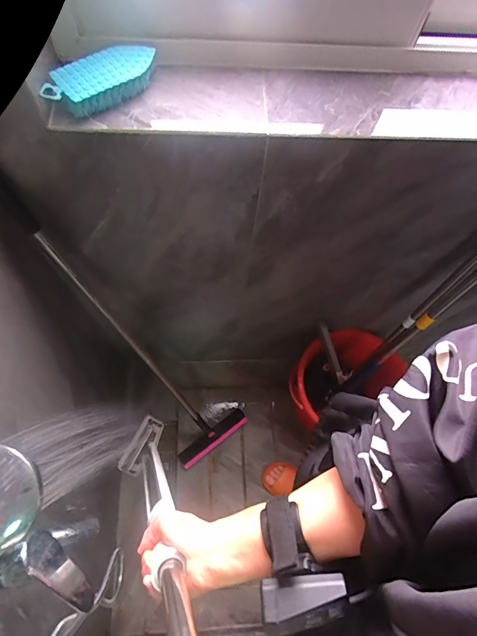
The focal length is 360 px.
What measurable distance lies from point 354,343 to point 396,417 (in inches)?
34.93

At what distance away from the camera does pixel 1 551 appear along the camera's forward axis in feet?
1.097

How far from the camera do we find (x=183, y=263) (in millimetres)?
707

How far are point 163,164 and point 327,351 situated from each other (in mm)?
761

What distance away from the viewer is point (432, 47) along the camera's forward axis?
1.597 feet

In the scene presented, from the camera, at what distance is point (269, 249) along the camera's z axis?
2.258 ft

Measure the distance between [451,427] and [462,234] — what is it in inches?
21.41

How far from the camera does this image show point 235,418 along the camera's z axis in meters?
1.237

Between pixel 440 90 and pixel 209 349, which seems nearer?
pixel 440 90

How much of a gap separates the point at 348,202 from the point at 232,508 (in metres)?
0.950

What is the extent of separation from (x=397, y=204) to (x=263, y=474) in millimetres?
929

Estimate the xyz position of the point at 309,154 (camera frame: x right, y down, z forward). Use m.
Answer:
(0.093, -0.215, 0.476)

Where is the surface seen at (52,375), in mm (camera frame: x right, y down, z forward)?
(-357, 110, 694)

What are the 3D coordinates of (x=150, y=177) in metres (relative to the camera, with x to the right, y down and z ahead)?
(-0.122, -0.194, 0.499)

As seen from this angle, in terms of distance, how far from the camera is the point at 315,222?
62.1 cm

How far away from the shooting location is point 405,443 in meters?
0.256

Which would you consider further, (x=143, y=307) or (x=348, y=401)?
(x=143, y=307)

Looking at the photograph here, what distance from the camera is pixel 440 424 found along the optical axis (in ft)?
0.839

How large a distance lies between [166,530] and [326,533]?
15.9 cm

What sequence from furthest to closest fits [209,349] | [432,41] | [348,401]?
1. [209,349]
2. [348,401]
3. [432,41]

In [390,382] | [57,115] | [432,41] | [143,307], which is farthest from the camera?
[390,382]

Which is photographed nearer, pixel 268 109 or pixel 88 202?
pixel 268 109

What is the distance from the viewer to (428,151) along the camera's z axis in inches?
18.62
